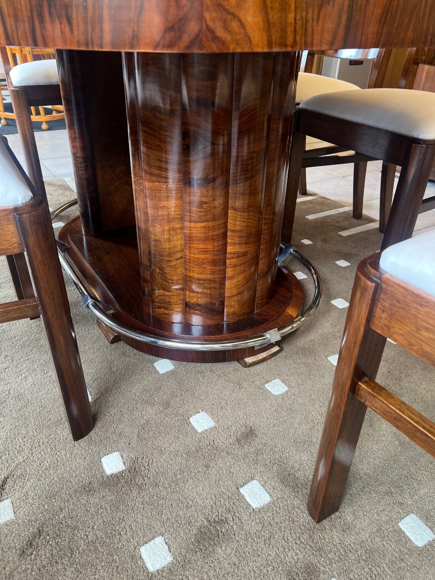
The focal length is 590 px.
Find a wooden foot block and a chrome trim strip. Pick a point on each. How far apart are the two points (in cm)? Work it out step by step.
Wooden foot block: at (260, 356), depth: about 145.2 cm
Chrome trim strip: at (188, 344), depth: about 137.7 cm
Offset in the image plane: about 17.6 cm
Depth offset = 145.2 - 137.7 = 7.5 cm
Distance = sqrt(offset in the image plane^2 + depth offset^2) = sqrt(17.6^2 + 7.5^2) = 19.1 cm
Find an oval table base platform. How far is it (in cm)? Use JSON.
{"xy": [127, 304], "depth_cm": 151.9}
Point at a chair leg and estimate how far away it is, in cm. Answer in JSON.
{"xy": [344, 401], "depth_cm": 99.6}
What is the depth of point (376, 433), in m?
1.29
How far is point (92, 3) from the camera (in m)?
0.83
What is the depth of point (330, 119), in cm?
156.1
